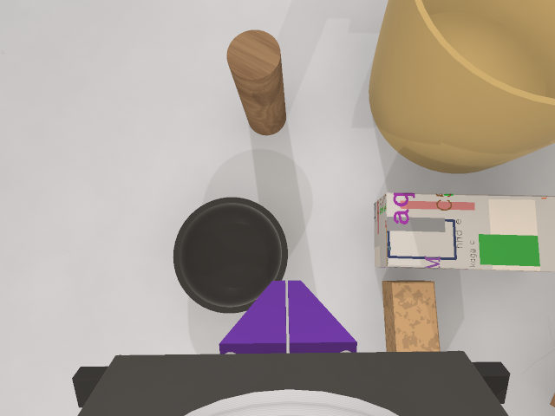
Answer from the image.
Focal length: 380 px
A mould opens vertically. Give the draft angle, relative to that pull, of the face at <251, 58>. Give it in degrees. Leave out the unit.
90
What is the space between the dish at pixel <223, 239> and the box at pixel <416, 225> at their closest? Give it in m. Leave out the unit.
0.053
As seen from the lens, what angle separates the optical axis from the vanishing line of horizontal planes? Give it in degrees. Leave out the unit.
80
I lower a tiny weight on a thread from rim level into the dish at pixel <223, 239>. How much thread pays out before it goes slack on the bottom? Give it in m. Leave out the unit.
0.019
